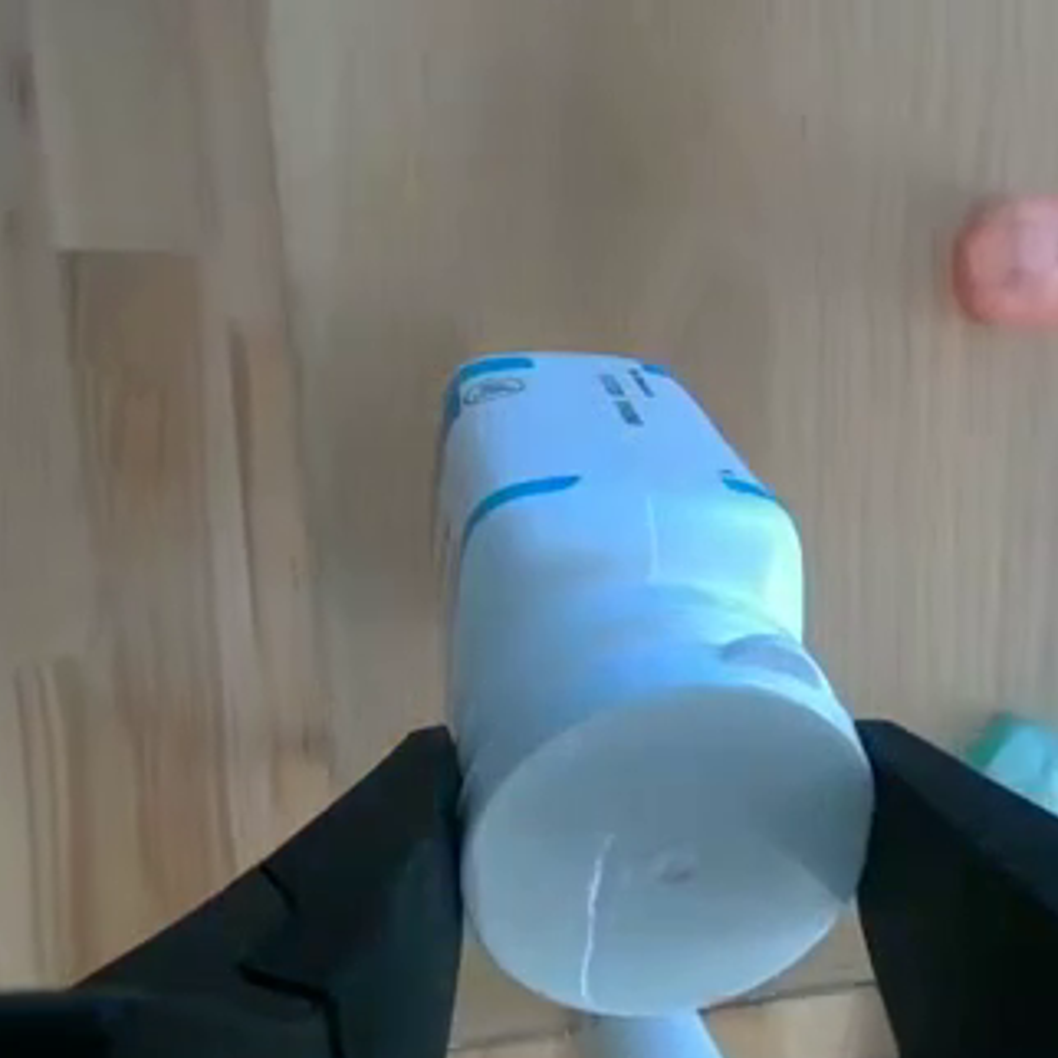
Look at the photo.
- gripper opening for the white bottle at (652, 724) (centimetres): 4
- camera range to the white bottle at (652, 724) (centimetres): 9
